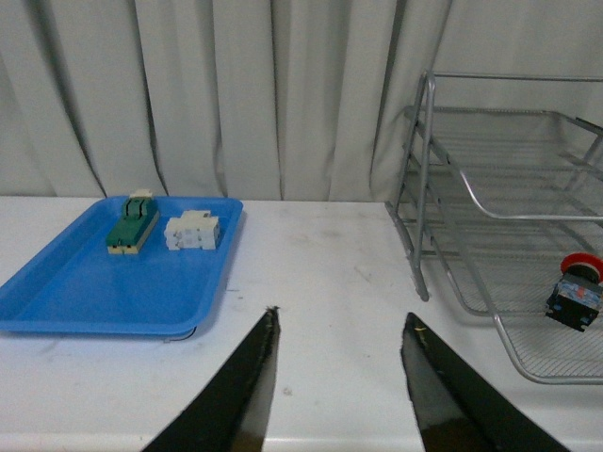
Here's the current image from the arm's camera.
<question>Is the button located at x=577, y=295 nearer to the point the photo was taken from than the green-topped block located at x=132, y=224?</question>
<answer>Yep.</answer>
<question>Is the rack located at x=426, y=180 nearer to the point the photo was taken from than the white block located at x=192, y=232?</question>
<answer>Yep.</answer>
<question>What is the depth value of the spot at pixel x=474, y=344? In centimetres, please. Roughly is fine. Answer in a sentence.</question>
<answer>The depth of the spot at pixel x=474, y=344 is 43 cm.</answer>
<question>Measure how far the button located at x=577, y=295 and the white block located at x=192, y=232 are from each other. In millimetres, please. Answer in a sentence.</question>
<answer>The distance of the button located at x=577, y=295 from the white block located at x=192, y=232 is about 479 mm.</answer>
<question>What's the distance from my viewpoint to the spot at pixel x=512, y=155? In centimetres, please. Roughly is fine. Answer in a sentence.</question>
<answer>The spot at pixel x=512, y=155 appears at a camera distance of 67 cm.</answer>
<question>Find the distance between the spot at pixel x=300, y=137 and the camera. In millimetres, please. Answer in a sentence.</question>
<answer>The spot at pixel x=300, y=137 is at a depth of 655 mm.</answer>
